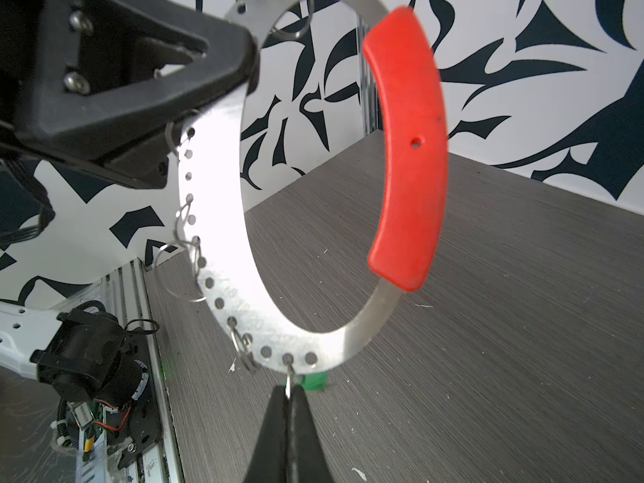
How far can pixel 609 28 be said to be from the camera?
42.5 cm

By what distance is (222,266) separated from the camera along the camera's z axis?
0.319ft

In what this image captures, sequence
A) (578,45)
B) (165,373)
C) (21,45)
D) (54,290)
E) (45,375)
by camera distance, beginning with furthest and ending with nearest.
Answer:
(54,290) > (578,45) > (165,373) > (45,375) > (21,45)

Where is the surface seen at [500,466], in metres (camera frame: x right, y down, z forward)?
(0.170, 0.204, 0.285)

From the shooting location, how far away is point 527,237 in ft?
1.53

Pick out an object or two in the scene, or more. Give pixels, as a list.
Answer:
- small ring (289, 376)
- green key (313, 379)

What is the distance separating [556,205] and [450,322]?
0.934 ft

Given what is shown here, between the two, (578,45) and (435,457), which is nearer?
(435,457)

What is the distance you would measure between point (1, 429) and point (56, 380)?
0.840 feet

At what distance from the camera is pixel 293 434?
0.07 m

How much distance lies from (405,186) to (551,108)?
23.08 inches

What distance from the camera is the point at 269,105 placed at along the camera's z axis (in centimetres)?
63.9

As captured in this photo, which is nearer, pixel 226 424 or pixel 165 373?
pixel 226 424

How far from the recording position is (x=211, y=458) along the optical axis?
31.3 cm

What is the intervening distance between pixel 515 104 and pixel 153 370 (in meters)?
0.76

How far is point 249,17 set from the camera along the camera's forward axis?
0.10m

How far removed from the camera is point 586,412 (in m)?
0.31

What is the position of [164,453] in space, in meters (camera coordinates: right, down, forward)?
(-0.204, 0.256, 0.322)
